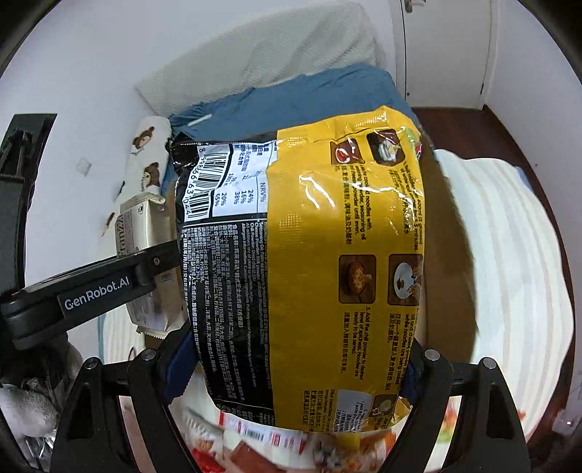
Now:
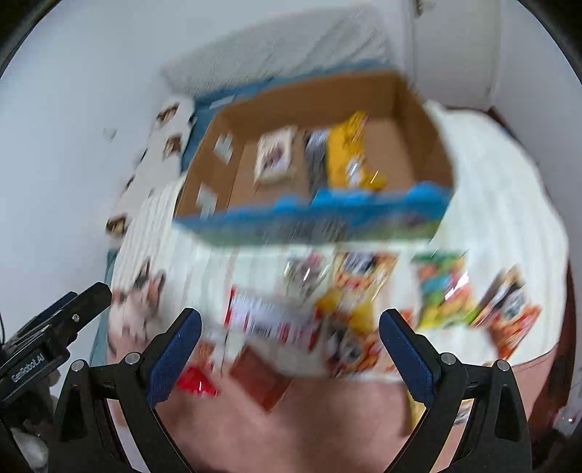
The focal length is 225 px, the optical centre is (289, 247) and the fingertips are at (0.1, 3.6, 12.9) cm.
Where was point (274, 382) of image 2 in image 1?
[270, 469]
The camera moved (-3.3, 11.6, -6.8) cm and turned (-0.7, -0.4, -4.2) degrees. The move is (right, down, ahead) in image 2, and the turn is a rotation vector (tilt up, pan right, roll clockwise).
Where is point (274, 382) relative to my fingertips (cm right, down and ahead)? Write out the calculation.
In image 1: (270, 469)
Lens distortion: too large to triangulate
Estimated depth ≈ 26.3 cm
Right of the camera ≈ -2.1 cm
Down from the camera ≈ 18.1 cm
From the fingertips = (right, down, depth) − fingertips = (-2.1, 18.1, 26.3) − (0.1, 3.6, 12.9) = (-2.2, 14.5, 13.4) cm
Is that point where the fingertips would close? no
